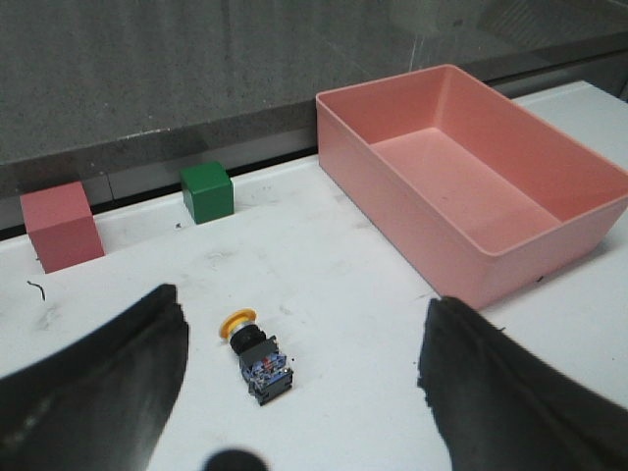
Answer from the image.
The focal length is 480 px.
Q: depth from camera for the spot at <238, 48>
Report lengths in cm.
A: It's roughly 72.3 centimeters from the lens.
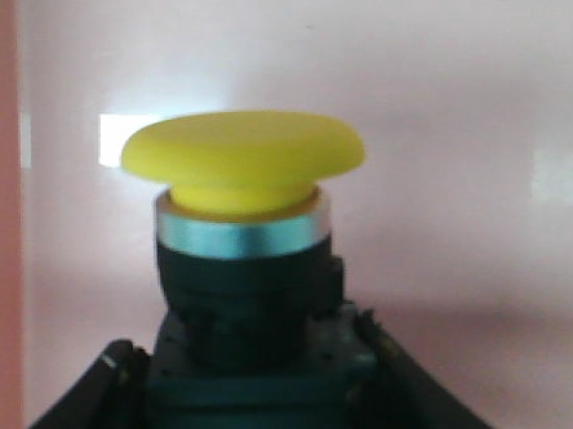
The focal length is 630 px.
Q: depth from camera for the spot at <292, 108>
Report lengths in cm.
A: It's roughly 23.1 centimeters from the lens.
